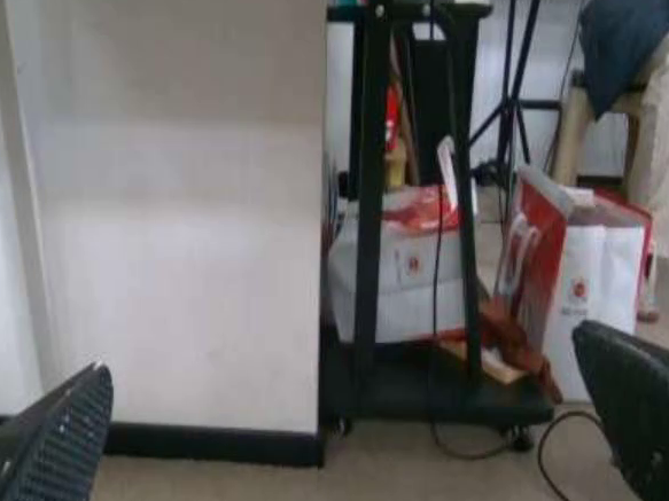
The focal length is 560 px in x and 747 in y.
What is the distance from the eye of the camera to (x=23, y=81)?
786 millimetres

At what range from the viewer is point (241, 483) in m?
0.886

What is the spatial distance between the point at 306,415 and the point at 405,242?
0.969 feet

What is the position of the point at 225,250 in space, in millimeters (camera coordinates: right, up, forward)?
(-166, -1, 849)

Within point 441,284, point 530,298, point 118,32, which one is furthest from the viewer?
point 530,298

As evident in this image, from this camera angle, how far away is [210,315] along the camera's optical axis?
2.857 ft

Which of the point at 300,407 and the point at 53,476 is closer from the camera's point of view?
the point at 53,476

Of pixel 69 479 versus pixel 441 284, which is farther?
pixel 441 284

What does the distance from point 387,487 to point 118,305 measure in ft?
1.589

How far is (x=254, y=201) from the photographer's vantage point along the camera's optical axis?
83.3cm

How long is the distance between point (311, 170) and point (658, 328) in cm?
115.1

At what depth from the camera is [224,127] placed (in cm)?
80.9

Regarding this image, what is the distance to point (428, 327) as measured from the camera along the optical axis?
1.051 metres

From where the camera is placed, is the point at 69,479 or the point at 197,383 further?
the point at 197,383

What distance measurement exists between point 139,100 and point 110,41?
0.226 ft

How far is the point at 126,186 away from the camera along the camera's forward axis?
82.3 cm

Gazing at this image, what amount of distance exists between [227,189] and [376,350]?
0.433 meters

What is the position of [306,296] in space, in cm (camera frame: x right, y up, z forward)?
(-4.3, -5.5, 86.9)

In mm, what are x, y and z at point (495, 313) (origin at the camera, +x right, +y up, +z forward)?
(314, -96, 1120)

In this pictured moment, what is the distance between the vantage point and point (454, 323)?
103.9 cm

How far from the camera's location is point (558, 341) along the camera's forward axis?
3.689 ft

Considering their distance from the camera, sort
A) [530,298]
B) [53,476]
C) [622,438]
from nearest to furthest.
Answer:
[53,476], [622,438], [530,298]

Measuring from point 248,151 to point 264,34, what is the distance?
12.3 cm
